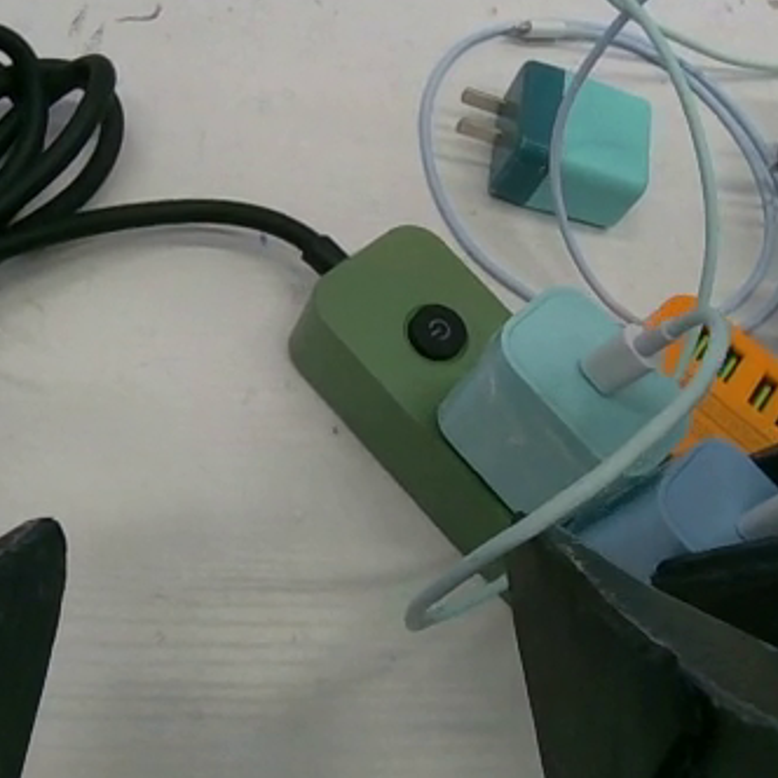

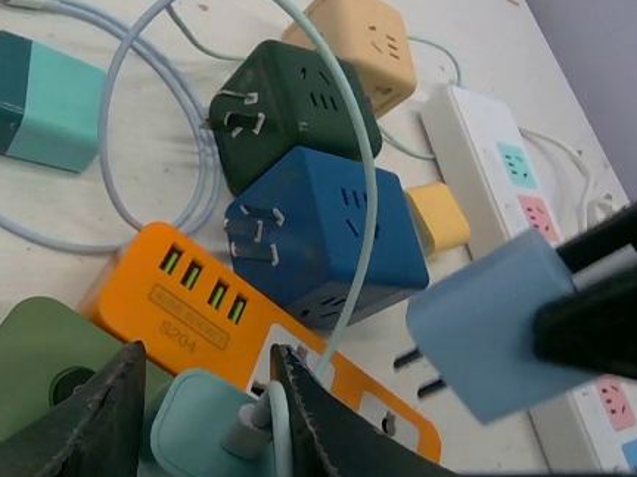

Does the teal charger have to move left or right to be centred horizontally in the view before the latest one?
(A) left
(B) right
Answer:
(A)
